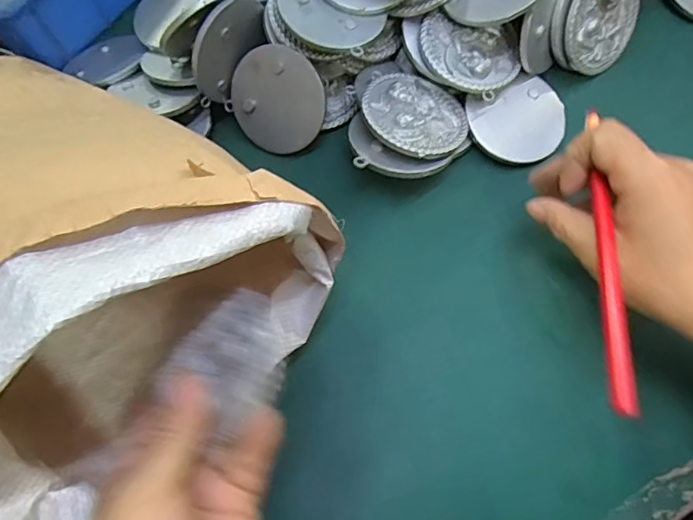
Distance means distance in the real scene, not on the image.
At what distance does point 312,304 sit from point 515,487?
15.8 centimetres

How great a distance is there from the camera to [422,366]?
1.084ft

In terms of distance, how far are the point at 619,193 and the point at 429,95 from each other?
15.6 cm

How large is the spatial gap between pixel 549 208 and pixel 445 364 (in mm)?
113

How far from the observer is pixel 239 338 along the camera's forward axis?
0.801 feet

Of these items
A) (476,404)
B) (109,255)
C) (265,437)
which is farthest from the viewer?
(476,404)

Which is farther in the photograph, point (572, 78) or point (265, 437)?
point (572, 78)

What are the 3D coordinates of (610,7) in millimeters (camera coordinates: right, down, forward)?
(189, -182, 378)

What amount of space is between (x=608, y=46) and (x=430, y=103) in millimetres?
150

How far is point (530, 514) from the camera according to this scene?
0.295 meters

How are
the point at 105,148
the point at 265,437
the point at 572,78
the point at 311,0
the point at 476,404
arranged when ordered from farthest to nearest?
the point at 572,78 → the point at 311,0 → the point at 476,404 → the point at 105,148 → the point at 265,437

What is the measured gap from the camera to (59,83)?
0.365 m

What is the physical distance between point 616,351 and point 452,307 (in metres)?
0.112

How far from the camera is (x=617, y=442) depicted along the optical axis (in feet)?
0.990

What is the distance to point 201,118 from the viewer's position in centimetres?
40.2

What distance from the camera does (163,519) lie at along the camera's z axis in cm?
20.8

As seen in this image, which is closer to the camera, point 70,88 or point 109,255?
point 109,255

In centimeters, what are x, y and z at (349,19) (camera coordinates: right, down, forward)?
(0.2, -16.3, 35.5)

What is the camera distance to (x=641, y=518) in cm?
28.6

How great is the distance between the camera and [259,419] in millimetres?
233

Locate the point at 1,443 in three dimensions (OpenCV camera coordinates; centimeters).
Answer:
(-17.0, 9.1, 26.0)

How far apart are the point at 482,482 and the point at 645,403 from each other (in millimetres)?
107

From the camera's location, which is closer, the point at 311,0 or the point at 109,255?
the point at 109,255
